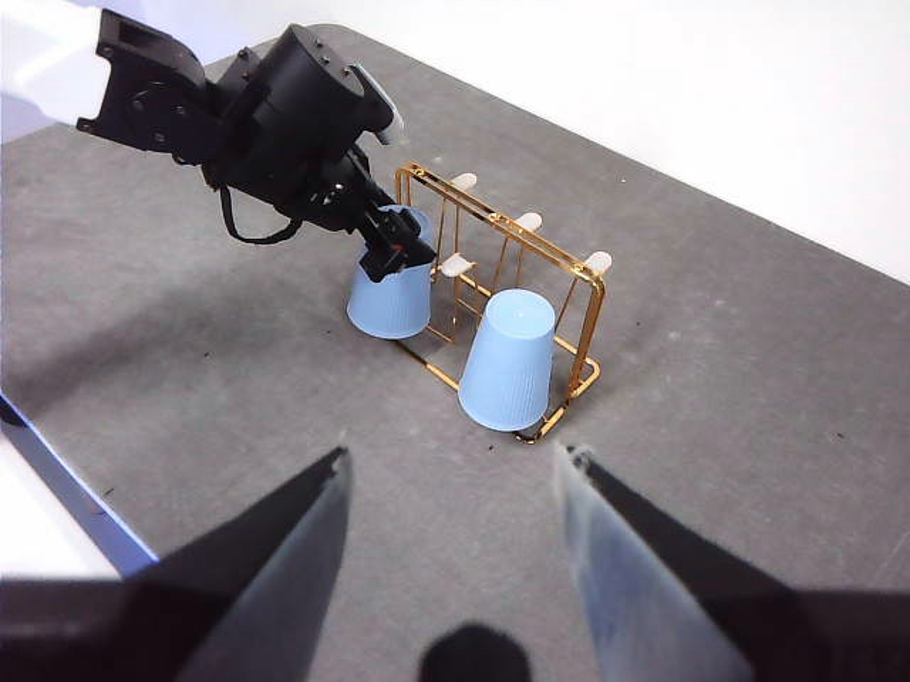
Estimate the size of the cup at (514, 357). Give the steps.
True size ≈ 12.6 cm
Edges: (491, 429), (536, 294)
Size in pixels = sqrt((536 - 491)^2 + (429 - 294)^2) = 142 px
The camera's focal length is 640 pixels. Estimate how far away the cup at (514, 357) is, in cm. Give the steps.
Distance from the camera = focal length * true size / size in pixels = 640 * 12.6 / 142 = 56.8 cm
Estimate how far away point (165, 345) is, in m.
0.635
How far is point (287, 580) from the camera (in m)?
0.091
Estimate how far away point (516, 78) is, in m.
0.961
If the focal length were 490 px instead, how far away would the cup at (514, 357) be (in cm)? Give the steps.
Distance from the camera = focal length * true size / size in pixels = 490 * 12.6 / 142 = 43.5 cm
